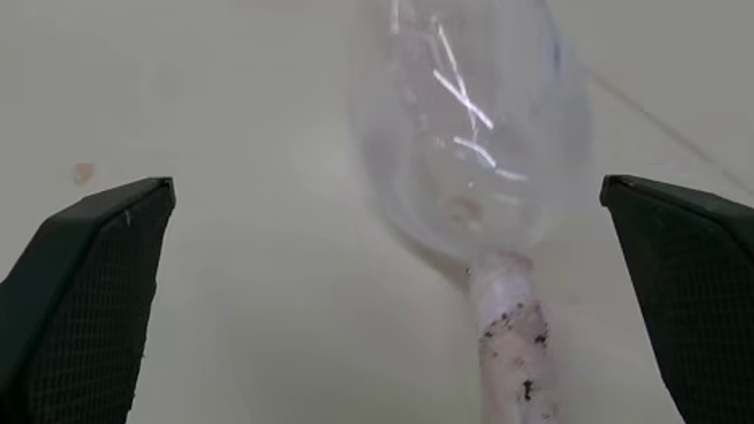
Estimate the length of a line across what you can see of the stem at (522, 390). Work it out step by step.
True span ≈ 1.5 cm
Edges: (482, 397), (554, 385)
Span in pixels = √((554 − 482)² + (397 − 385)²) = 73 px
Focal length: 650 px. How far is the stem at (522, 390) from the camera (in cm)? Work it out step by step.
Depth = focal length × true span / span in pixels = 650 × 1.5 / 73 = 13.4 cm
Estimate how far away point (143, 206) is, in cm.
8.8
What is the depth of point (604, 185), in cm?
10.4
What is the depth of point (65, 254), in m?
0.070
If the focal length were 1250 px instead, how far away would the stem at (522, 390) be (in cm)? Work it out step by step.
Depth = focal length × true span / span in pixels = 1250 × 1.5 / 73 = 25.7 cm
